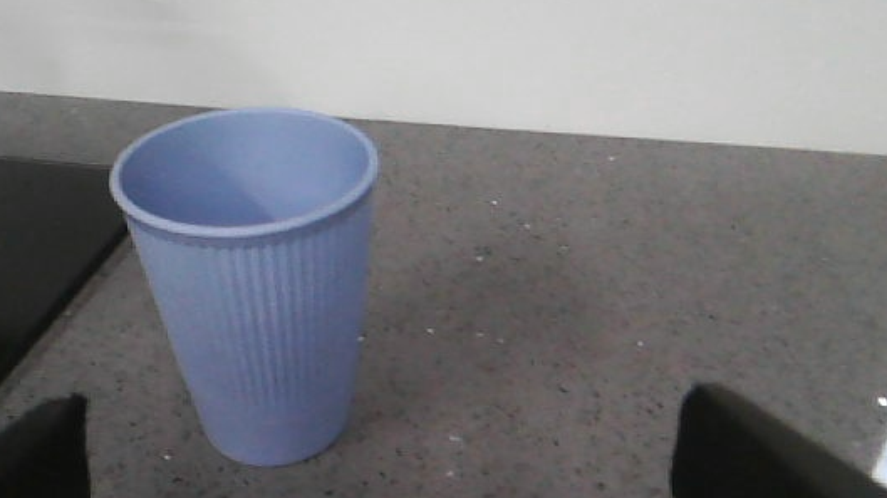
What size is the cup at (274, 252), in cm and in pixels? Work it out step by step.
True size ≈ 12.1 cm
Opposite edges: (220, 111), (343, 429)
Size in pixels = sqrt((343 - 220)^2 + (429 - 111)^2) = 341 px
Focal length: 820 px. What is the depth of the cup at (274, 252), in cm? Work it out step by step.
Distance = focal length * true size / size in pixels = 820 * 12.1 / 341 = 29.1 cm
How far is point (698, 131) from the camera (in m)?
0.51
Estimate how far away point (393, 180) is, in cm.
46.3
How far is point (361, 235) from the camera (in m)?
0.25
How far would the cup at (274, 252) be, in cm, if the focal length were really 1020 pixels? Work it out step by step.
Distance = focal length * true size / size in pixels = 1020 * 12.1 / 341 = 36.2 cm
